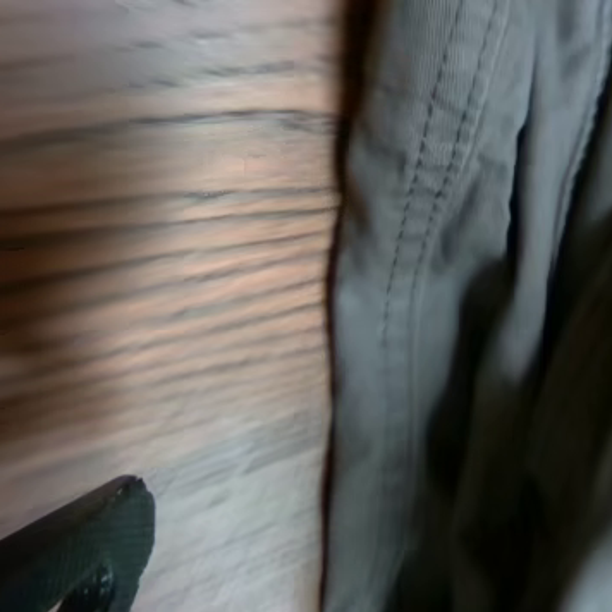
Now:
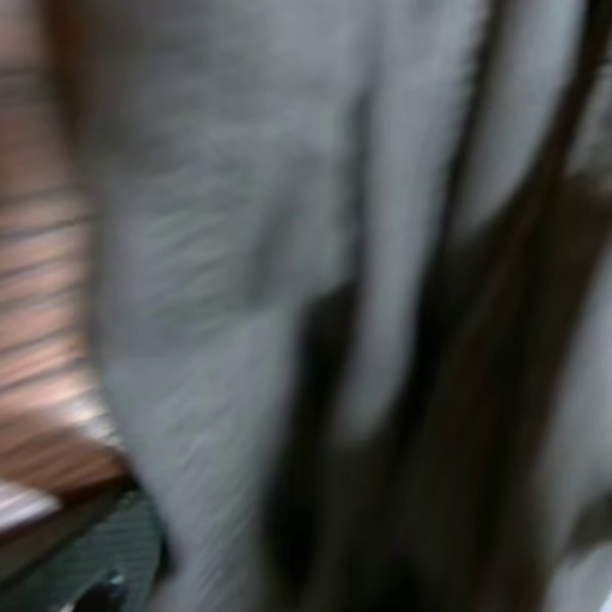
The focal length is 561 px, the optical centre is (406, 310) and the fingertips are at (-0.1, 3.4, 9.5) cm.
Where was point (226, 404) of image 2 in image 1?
[413, 336]
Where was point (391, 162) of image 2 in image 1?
[542, 170]
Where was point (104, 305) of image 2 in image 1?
[342, 263]
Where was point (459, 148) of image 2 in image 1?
[584, 164]
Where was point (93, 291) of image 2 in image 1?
[334, 256]
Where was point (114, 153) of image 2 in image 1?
[370, 159]
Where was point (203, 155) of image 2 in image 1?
[422, 161]
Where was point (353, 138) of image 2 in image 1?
[514, 155]
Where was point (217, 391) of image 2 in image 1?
[409, 325]
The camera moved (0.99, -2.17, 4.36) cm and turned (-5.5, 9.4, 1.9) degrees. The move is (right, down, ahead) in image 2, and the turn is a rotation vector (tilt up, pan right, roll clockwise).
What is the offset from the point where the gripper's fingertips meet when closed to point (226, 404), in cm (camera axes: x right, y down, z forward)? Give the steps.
Same point in image 1: (413, 336)
Lens distortion: small
Corrected for the turn = (413, 336) rotated by (5.5, -9.4, -1.9) degrees = (320, 283)
Parallax in y = 283 - 404 = -121 px
Pixels from centre = 283 - 310 = -27 px
Depth = (focal length * move down - pixels from centre * move ahead) / parallax = (561 * (-2.17) - (-27) * 4.36) / (-121) = (-1217.37 - (-117.72)) / (-121) = -1099.65 / (-121) = 9.1 cm
Right of the camera = (x - centre x) * depth / focal length = (226 - 406) * 9.1 / 561 = -2.9 cm
Down from the camera = (y - centre y) * depth / focal length = (404 - 310) * 9.1 / 561 = 1.5 cm
From the fingertips = (right, down, depth) - fingertips = (-2.9, 1.5, 9.1) - (-0.1, 3.4, 9.5) = (-2.8, -1.9, -0.4) cm
If I closed now, would that point be between the fingertips? no
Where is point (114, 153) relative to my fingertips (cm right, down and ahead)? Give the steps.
Same point in image 1: (370, 159)
Lens distortion: small
Corrected for the turn = (370, 159) rotated by (5.5, -9.4, -1.9) degrees = (267, 98)
Parallax in x = 267 - 114 = 153 px
Pixels from centre = 267 - 406 = -139 px
Depth = (focal length * move right - pixels from centre * move ahead) / parallax = (561 * 0.99 - (-139) * 4.36) / 153 = (555.39 - (-606.04)) / 153 = 1161.43 / 153 = 7.6 cm
Right of the camera = (x - centre x) * depth / focal length = (114 - 406) * 7.6 / 561 = -4.0 cm
Down from the camera = (y - centre y) * depth / focal length = (153 - 310) * 7.6 / 561 = -2.1 cm
From the fingertips = (right, down, depth) - fingertips = (-4.0, -2.1, 7.6) - (-0.1, 3.4, 9.5) = (-3.9, -5.5, -1.9) cm
If I closed now, would that point be between the fingertips? no
